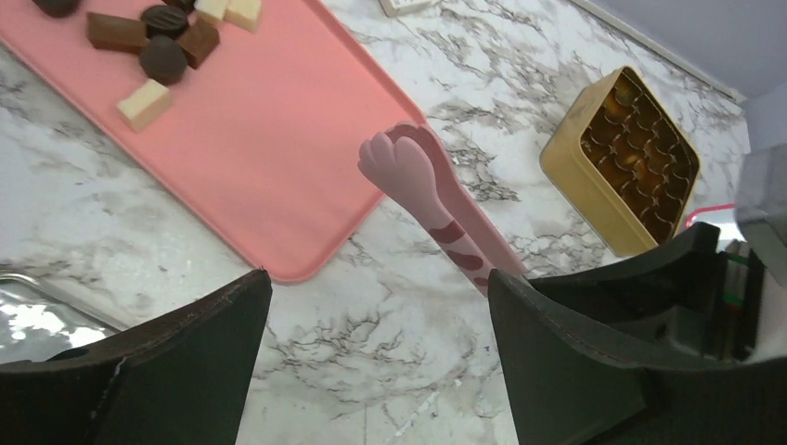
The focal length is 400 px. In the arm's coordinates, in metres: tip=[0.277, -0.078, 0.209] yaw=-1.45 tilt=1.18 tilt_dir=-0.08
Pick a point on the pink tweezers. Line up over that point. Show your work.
Pink tweezers: pixel (406, 162)
Where the gripper would land: (276, 309)
Gap right in the image ≈ 0.029 m
Gap up in the image ≈ 0.064 m
Image right, in the arm's axes = (cos(yaw), sin(yaw)) = (cos(-1.45), sin(-1.45)) = (0.121, -0.993)
Image up, in the arm's axes = (-sin(yaw), cos(yaw)) = (0.993, 0.121)
Move = gap right × image right + gap up × image up = 0.029 × (0.121, -0.993) + 0.064 × (0.993, 0.121) = (0.067, -0.021) m
New position = tip + move = (0.277, -0.078) + (0.067, -0.021) = (0.344, -0.099) m
Length of the move = √(0.067² + (-0.021)²) = 0.070 m
Already lined up (within 0.02 m)? 0.070 ≥ 0.02, so no
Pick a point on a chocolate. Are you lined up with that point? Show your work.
Chocolate: pixel (162, 57)
Where the gripper would land: (276, 309)
Gap right in the image ≈ -0.101 m
Gap up in the image ≈ 0.178 m
Image right, in the arm's axes = (cos(yaw), sin(yaw)) = (cos(-1.45), sin(-1.45)) = (0.121, -0.993)
Image up, in the arm's axes = (-sin(yaw), cos(yaw)) = (0.993, 0.121)
Move = gap right × image right + gap up × image up = -0.101 × (0.121, -0.993) + 0.178 × (0.993, 0.121) = (0.165, 0.122) m
New position = tip + move = (0.277, -0.078) + (0.165, 0.122) = (0.442, 0.044) m
Length of the move = √(0.165² + 0.122²) = 0.205 m
Lined up (within 0.02 m)? 0.205 ≥ 0.02, so no
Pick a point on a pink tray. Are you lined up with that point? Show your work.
Pink tray: pixel (250, 148)
Where the gripper would land: (276, 309)
Gap right in the image ≈ -0.032 m
Gap up in the image ≈ 0.129 m
Image right, in the arm's axes = (cos(yaw), sin(yaw)) = (cos(-1.45), sin(-1.45)) = (0.121, -0.993)
Image up, in the arm's axes = (-sin(yaw), cos(yaw)) = (0.993, 0.121)
Move = gap right × image right + gap up × image up = -0.032 × (0.121, -0.993) + 0.129 × (0.993, 0.121) = (0.124, 0.047) m
New position = tip + move = (0.277, -0.078) + (0.124, 0.047) = (0.401, -0.031) m
Length of the move = √(0.124² + 0.047²) = 0.133 m
Lined up (within 0.02 m)? 0.133 ≥ 0.02, so no
